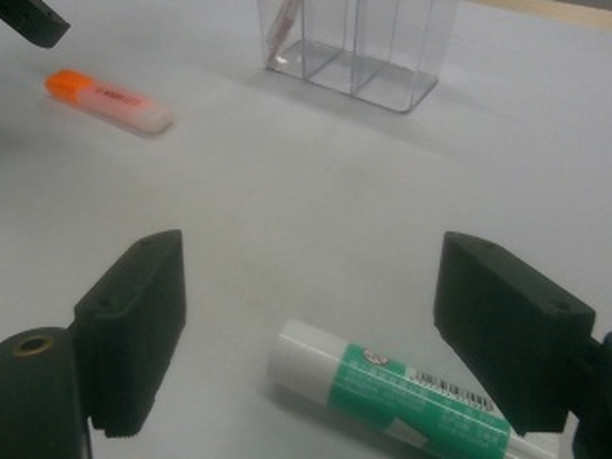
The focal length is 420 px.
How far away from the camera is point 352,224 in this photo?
0.227 m

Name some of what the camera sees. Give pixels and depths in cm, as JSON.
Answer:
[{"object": "glue stick", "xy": [402, 396], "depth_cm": 14.2}]

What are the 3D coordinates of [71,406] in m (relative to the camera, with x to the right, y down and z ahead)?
(-0.028, 0.022, 0.048)

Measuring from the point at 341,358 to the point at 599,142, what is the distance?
23.0 centimetres

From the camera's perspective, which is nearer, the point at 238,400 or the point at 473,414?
the point at 473,414

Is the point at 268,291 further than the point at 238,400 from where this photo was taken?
Yes

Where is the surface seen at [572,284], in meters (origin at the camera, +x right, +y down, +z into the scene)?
(0.124, 0.025, 0.203)

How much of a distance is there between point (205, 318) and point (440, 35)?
23.0cm

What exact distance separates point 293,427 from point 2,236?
19.3 cm

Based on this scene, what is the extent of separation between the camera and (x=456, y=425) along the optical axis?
0.450 ft

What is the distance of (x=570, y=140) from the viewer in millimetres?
272

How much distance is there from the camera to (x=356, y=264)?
8.27 inches

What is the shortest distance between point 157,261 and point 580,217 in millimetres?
230

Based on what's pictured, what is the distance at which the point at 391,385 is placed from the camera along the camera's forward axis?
5.69 inches

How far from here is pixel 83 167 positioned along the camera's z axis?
0.259m

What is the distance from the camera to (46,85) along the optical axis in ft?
1.020

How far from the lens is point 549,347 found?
71 mm

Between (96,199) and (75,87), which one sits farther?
(75,87)
